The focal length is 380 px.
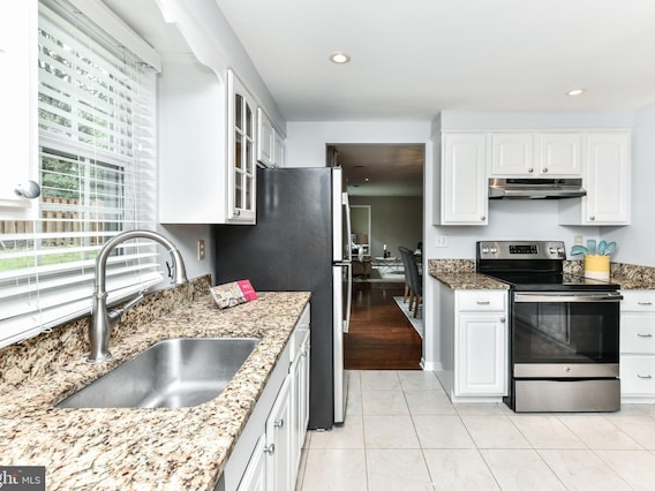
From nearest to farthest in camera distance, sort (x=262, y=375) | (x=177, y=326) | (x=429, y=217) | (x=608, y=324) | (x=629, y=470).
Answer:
(x=262, y=375)
(x=177, y=326)
(x=629, y=470)
(x=608, y=324)
(x=429, y=217)

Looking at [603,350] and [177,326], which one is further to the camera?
[603,350]

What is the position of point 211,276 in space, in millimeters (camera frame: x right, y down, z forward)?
(-699, 184, 2316)

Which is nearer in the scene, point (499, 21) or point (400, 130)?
point (499, 21)

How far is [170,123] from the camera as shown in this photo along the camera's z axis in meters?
1.71

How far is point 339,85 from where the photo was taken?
102 inches

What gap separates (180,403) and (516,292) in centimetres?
224

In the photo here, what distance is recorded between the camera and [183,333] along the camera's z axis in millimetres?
1459

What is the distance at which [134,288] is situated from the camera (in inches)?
57.5

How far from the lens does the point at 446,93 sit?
2.74 meters

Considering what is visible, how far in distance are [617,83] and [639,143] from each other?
0.77m

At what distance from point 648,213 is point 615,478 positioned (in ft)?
6.47

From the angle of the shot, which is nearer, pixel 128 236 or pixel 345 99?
pixel 128 236

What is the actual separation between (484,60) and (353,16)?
0.90m

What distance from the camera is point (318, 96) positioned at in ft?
9.19

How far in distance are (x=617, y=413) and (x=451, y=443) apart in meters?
1.34

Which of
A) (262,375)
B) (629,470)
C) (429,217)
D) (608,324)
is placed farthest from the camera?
(429,217)

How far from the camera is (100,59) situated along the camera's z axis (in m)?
1.34

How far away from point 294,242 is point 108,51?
1290mm

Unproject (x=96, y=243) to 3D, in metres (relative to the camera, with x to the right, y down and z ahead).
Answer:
(-0.81, -0.01, 1.36)

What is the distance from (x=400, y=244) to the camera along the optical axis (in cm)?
1053

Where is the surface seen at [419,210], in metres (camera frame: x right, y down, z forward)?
(2.54, -0.97, 10.47)

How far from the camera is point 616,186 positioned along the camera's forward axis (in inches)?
119
